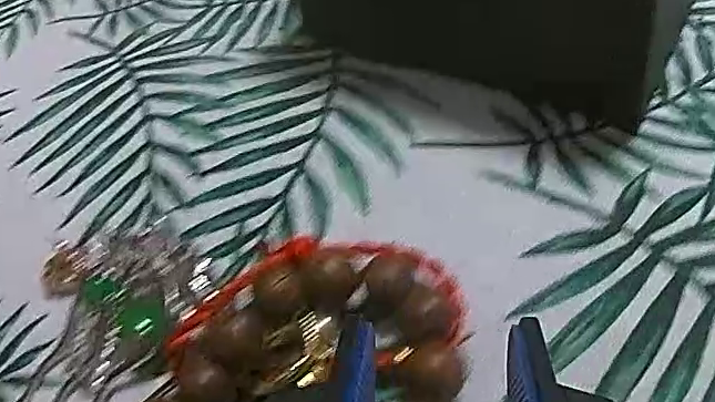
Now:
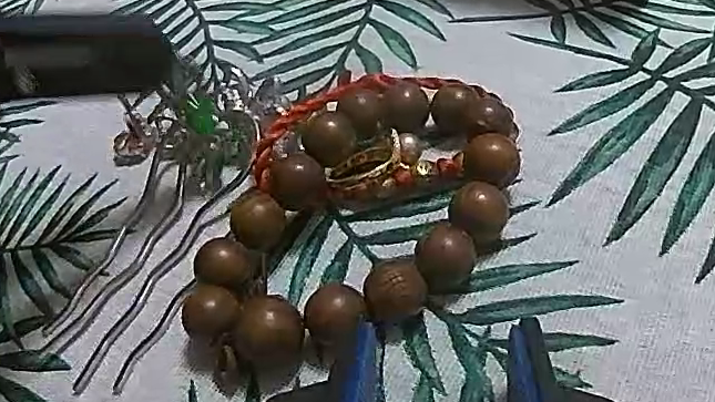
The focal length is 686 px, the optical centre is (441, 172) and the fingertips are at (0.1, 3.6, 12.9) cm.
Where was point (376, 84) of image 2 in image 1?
[298, 258]
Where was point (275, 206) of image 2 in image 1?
[219, 371]
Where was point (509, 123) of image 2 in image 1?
[455, 322]
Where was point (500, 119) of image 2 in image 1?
[444, 317]
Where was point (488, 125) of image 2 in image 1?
[429, 326]
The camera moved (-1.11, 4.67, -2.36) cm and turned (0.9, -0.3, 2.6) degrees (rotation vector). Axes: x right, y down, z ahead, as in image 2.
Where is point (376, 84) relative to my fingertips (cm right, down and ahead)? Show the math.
Same point in image 1: (298, 258)
Lens distortion: small
Corrected for the turn = (298, 258) rotated by (-0.9, 0.3, -2.6) degrees = (306, 275)
Shift in y = 275 - 84 = 191 px
Pixels from centre = 275 - 172 = 103 px
Depth = (focal length × move down - pixels from centre × move ahead) / shift = (686 × 4.67 - 103 × (-2.36)) / 191 = (3203.62 - (-243.08)) / 191 = 3446.7 / 191 = 18.0 cm
Right of the camera = (x - centre x) × depth / focal length = (376 - 441) × 18.0 / 686 = -1.7 cm
Down from the camera = (y - centre y) × depth / focal length = (84 - 172) × 18.0 / 686 = -2.3 cm
Offset = (right, down, depth) - fingertips = (-1.7, -2.3, 18.0) - (0.1, 3.6, 12.9) = (-1.8, -5.9, 5.1) cm
Between the fingers? no
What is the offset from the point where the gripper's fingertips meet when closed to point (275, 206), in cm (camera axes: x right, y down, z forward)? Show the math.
Same point in image 1: (219, 371)
Lens distortion: too large to triangulate
Estimated depth ≈ 16.0 cm
Right of the camera = (x - centre x) × depth / focal length = (275 - 441) × 16.0 / 686 = -3.9 cm
Down from the camera = (y - centre y) × depth / focal length = (206 - 172) × 16.0 / 686 = 0.8 cm
Offset = (right, down, depth) - fingertips = (-3.9, 0.8, 16.0) - (0.1, 3.6, 12.9) = (-4.0, -2.8, 3.1) cm
Between the fingers? no
